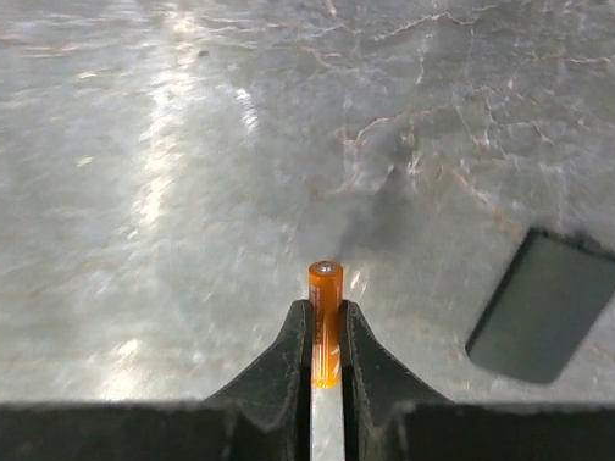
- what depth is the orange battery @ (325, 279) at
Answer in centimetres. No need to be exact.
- 14 centimetres
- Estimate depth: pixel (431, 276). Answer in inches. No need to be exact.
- 7 inches
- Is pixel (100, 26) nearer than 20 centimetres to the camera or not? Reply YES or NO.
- YES
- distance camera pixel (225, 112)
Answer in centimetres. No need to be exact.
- 15 centimetres
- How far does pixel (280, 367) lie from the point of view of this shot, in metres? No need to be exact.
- 0.09 metres
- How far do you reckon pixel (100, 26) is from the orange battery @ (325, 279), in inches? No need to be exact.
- 4 inches
